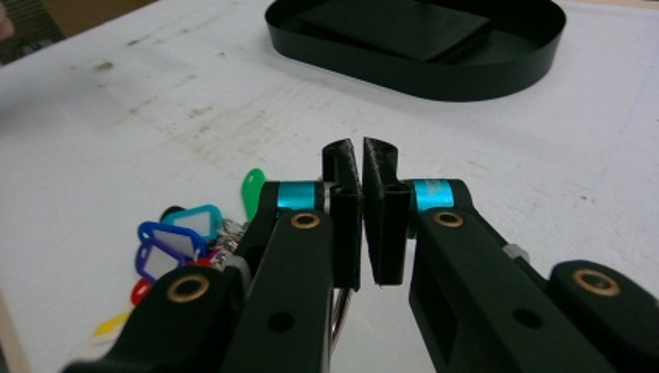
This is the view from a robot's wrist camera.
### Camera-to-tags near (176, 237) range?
19.1 cm

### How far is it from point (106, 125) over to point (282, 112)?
17.2 cm

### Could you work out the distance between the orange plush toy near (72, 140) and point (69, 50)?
I don't see an orange plush toy.

